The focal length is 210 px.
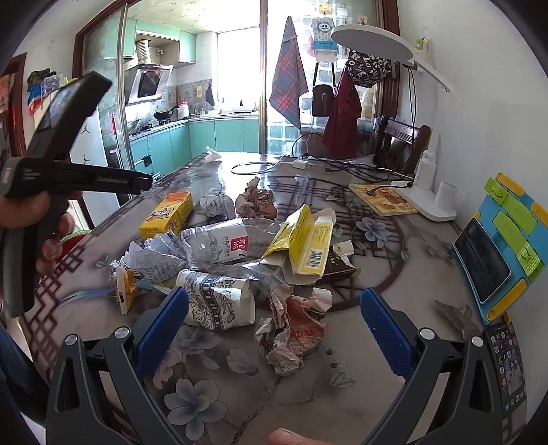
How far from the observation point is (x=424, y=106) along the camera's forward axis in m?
0.56

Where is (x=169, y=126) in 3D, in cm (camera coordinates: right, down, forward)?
(-134.0, -131.9, 219.2)

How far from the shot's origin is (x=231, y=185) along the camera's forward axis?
533 mm

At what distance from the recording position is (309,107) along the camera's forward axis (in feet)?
3.42

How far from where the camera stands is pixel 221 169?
25.17 inches

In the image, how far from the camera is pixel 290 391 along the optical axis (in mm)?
158

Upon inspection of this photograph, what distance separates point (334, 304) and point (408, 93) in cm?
102.8

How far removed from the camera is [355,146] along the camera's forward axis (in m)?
1.09

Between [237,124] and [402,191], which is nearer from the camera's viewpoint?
[402,191]

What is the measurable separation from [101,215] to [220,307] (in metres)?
1.97

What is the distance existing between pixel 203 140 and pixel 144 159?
102.5 centimetres

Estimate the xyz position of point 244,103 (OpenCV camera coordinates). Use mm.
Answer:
(-463, -1920, 2732)

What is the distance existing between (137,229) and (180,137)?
104.85 inches

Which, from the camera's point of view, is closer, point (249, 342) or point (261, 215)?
point (249, 342)

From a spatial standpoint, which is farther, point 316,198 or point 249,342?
point 316,198

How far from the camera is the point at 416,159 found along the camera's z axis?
0.65m

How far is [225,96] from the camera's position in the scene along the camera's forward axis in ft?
8.94

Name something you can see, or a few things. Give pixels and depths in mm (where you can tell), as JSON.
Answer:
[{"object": "patterned paper cup", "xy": [219, 301], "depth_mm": 201}, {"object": "book", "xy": [383, 198], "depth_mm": 478}, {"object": "crushed bottle", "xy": [223, 243], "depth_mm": 268}, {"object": "torn yellow box", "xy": [304, 243], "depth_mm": 261}, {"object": "blue stand", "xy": [505, 248]}, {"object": "crumpled red-and-white paper", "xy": [294, 328], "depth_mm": 180}]
